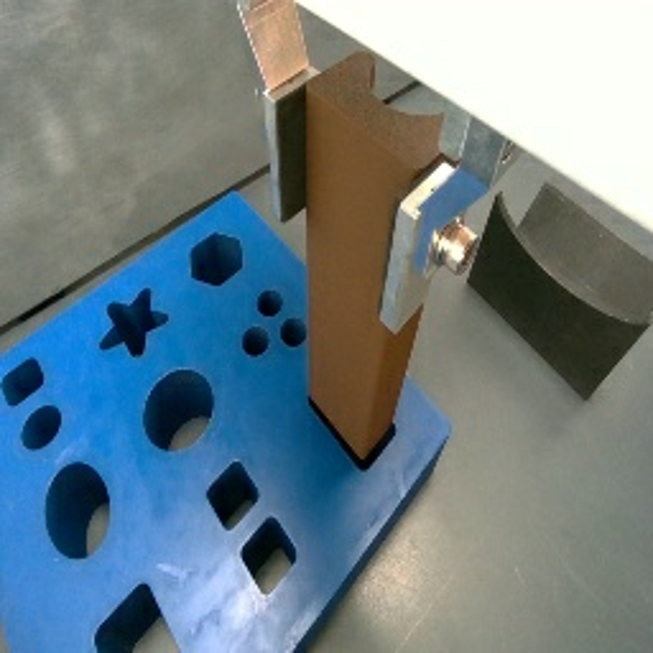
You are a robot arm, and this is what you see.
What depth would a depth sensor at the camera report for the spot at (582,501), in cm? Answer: 27.5 centimeters.
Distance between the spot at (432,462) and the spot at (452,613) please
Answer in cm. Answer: 6.9 centimeters.
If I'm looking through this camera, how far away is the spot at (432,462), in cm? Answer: 24.9 centimeters.
